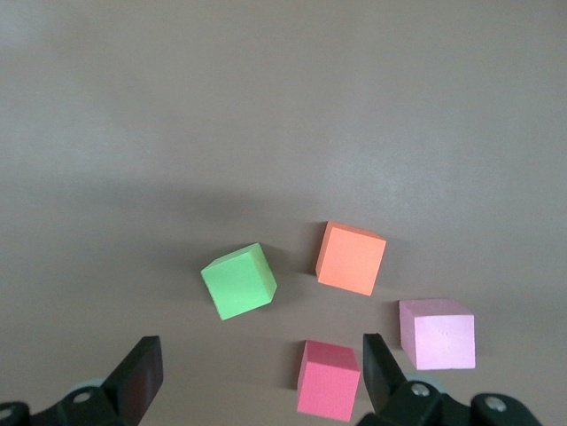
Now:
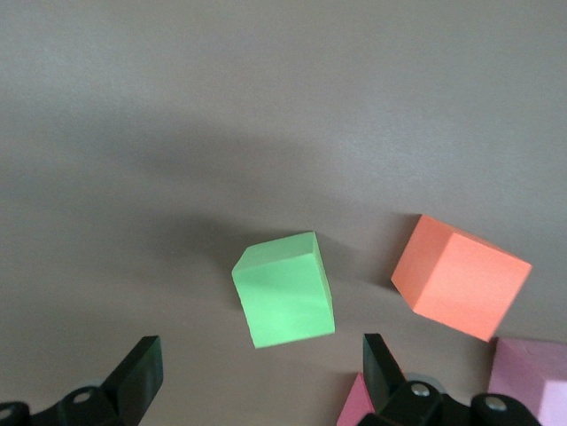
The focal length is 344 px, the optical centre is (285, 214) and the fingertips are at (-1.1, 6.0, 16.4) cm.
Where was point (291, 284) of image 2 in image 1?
[239, 274]
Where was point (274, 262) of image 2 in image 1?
[225, 261]
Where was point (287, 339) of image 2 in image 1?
[242, 311]
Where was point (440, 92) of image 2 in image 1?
[324, 142]
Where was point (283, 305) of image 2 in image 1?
[236, 289]
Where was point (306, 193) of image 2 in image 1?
[250, 217]
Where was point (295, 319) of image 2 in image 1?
[245, 297]
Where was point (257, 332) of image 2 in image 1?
[222, 309]
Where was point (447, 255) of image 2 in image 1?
[332, 242]
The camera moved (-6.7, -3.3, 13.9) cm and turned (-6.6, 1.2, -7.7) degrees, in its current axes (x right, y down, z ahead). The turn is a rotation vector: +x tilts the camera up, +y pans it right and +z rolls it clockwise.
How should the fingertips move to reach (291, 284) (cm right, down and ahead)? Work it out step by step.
In image 1: (239, 274)
Lens distortion: small
With the camera's turn undone = (239, 274) rotated by (6.6, -1.2, 7.7) degrees = (227, 227)
Shift in x = 227 - 291 = -64 px
Pixels from centre = 227 - 285 = -58 px
Depth = (focal length · move right - pixels from centre · move ahead) / shift = (344 · (-6.7) - (-58) · 13.9) / (-64) = (-2304.8 - (-806.2)) / (-64) = -1498.6 / (-64) = 23.4 cm
Right of the camera = (x - centre x) · depth / focal length = (291 - 285) · 23.4 / 344 = 0.4 cm
Down from the camera = (y - centre y) · depth / focal length = (284 - 214) · 23.4 / 344 = 4.8 cm
From the fingertips = (right, down, depth) - fingertips = (0.4, 4.8, 23.4) - (-1.1, 6.0, 16.4) = (1.5, -1.2, 7.0) cm
Between the fingers? no
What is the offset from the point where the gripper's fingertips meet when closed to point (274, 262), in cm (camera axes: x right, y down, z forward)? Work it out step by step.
In image 1: (225, 261)
Lens distortion: small
With the camera's turn undone = (225, 261) rotated by (6.6, -1.2, 7.7) degrees = (215, 212)
Shift in x = 215 - 274 = -59 px
Pixels from centre = 215 - 285 = -70 px
Depth = (focal length · move right - pixels from centre · move ahead) / shift = (344 · (-6.7) - (-70) · 13.9) / (-59) = (-2304.8 - (-973)) / (-59) = -1331.8 / (-59) = 22.6 cm
Right of the camera = (x - centre x) · depth / focal length = (274 - 285) · 22.6 / 344 = -0.7 cm
Down from the camera = (y - centre y) · depth / focal length = (262 - 214) · 22.6 / 344 = 3.2 cm
From the fingertips = (right, down, depth) - fingertips = (-0.7, 3.2, 22.6) - (-1.1, 6.0, 16.4) = (0.4, -2.8, 6.2) cm
Between the fingers? no
